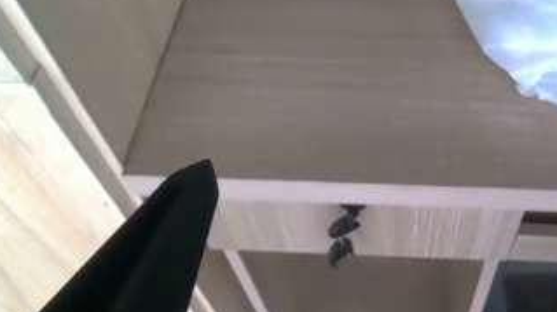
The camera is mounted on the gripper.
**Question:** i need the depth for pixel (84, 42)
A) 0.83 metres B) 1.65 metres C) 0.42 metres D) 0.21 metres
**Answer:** C

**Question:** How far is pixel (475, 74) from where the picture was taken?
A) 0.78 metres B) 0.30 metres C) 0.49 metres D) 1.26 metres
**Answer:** C

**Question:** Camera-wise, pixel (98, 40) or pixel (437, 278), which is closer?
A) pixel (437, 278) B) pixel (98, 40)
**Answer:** B

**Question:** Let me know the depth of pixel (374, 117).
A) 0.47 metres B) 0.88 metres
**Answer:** A

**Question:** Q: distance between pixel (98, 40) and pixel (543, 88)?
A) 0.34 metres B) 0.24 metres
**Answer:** A

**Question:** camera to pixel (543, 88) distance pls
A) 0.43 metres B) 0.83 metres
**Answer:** A

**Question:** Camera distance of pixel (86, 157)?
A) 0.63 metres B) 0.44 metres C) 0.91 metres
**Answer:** B

